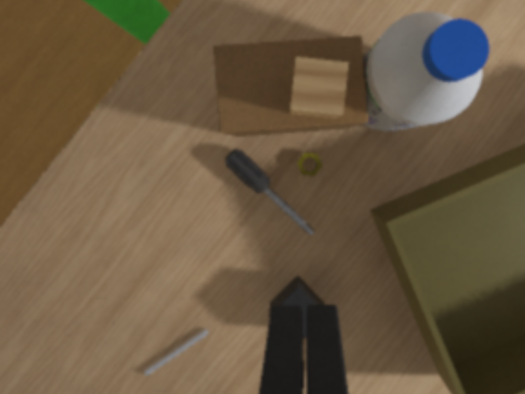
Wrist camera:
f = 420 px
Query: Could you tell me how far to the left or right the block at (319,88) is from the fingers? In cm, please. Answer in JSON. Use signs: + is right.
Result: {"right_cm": 0.8}
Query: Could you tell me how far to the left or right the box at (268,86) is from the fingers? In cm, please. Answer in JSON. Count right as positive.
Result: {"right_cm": -2.4}
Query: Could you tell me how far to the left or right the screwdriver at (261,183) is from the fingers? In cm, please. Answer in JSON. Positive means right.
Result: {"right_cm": -3.7}
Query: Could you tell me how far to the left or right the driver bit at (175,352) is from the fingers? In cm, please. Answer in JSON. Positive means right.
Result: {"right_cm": -11.3}
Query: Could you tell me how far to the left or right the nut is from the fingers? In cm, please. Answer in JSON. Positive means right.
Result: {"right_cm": 0.6}
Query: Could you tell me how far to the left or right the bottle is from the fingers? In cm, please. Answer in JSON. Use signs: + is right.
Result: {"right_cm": 6.0}
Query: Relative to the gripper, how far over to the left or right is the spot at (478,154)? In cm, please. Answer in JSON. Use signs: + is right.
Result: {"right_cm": 15.5}
